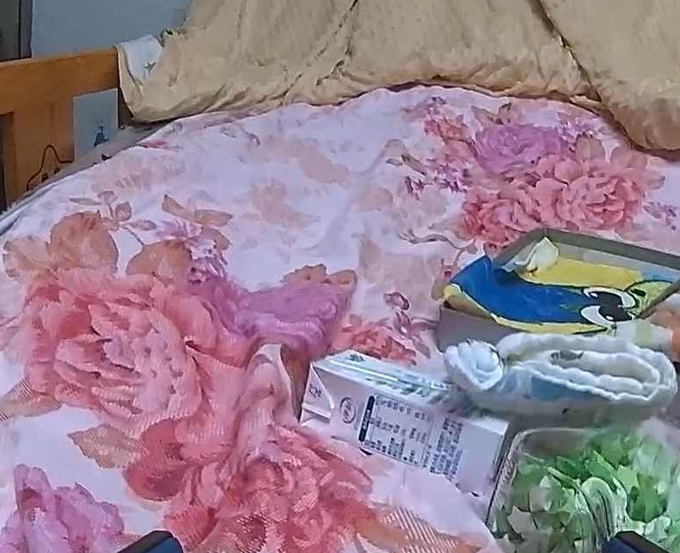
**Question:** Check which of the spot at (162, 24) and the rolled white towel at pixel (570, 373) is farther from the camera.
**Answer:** the spot at (162, 24)

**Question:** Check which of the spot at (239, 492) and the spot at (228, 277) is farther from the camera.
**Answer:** the spot at (228, 277)

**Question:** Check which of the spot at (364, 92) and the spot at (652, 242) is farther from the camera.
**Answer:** the spot at (364, 92)

